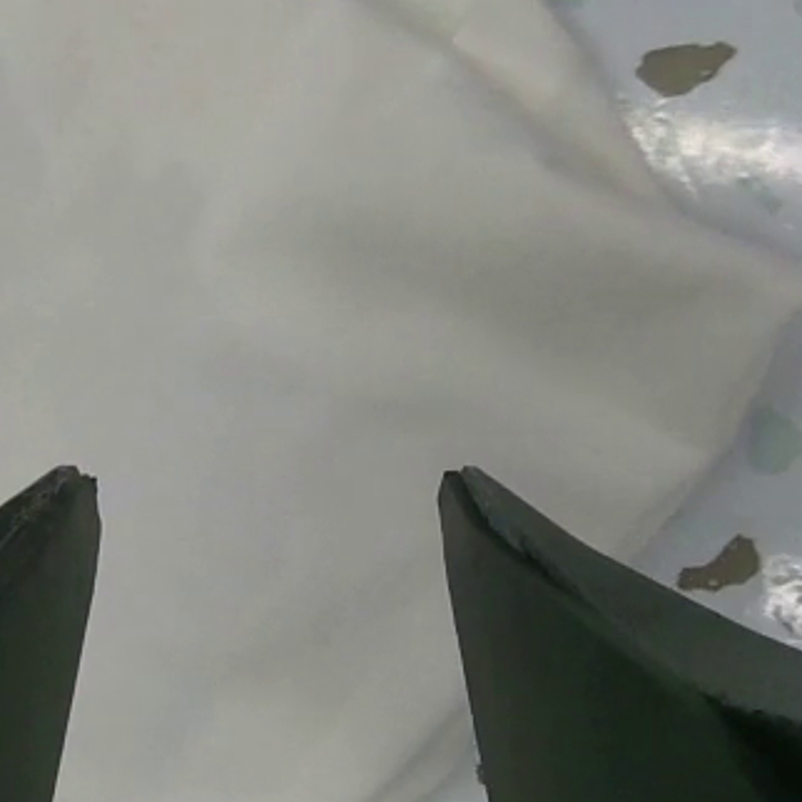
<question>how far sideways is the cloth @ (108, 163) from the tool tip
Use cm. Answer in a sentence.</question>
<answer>Measured sideways from the fingers, the position of the cloth @ (108, 163) is 4.5 cm left.</answer>
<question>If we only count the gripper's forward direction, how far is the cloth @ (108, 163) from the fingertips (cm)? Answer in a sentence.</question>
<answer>Depth-wise, along the approach, the cloth @ (108, 163) lies in front of the fingers by 13.6 cm.</answer>
